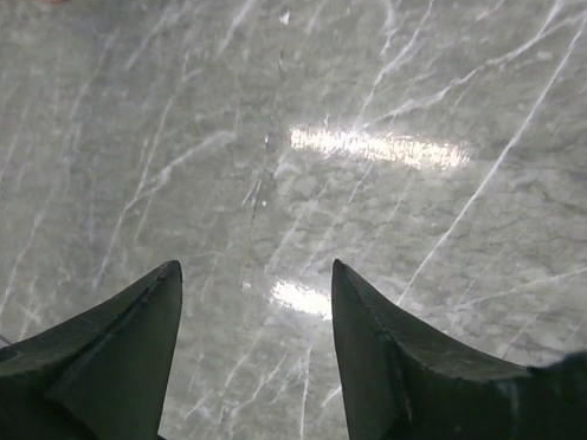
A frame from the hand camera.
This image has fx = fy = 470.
more distant: the spot at (x=436, y=160) or the spot at (x=15, y=7): the spot at (x=15, y=7)
more distant: the spot at (x=455, y=370) or the spot at (x=234, y=191): the spot at (x=234, y=191)
more distant: the spot at (x=301, y=375) or the spot at (x=50, y=432): the spot at (x=301, y=375)
Euclidean distance the spot at (x=301, y=375) to the spot at (x=15, y=7): 59.7 centimeters
